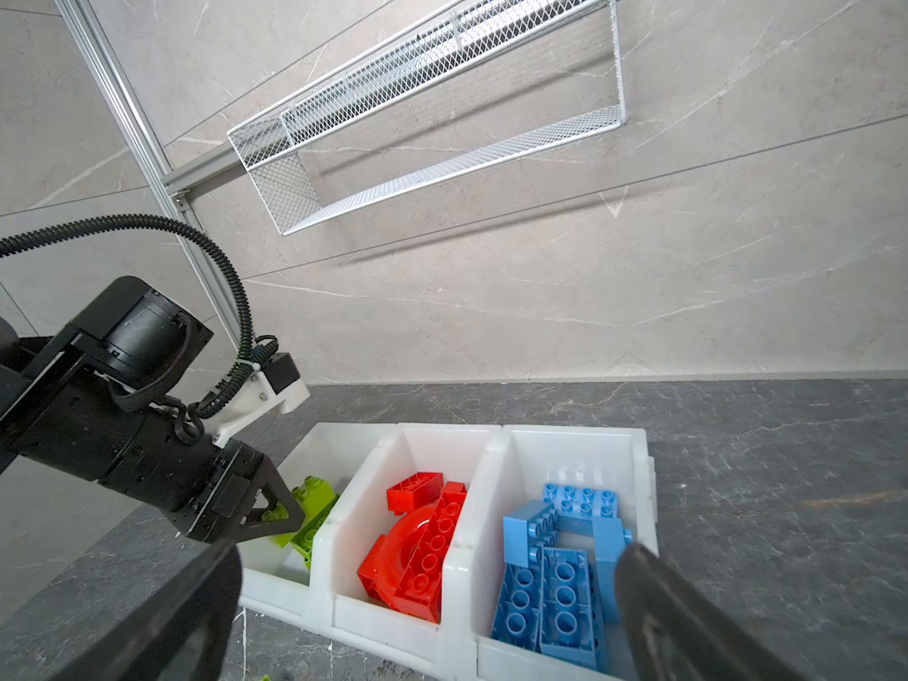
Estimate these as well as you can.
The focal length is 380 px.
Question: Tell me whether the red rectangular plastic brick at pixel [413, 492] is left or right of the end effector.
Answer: Left.

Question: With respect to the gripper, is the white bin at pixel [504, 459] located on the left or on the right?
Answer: Right.

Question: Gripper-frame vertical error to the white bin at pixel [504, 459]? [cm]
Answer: Down: 14.7 centimetres.

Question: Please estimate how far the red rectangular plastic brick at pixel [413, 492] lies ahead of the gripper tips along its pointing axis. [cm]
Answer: Roughly 20.2 centimetres.

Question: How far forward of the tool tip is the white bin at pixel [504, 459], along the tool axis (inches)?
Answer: Roughly 7.4 inches.

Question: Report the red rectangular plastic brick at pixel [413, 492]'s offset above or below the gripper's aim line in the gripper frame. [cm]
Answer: Down: 19.7 centimetres.

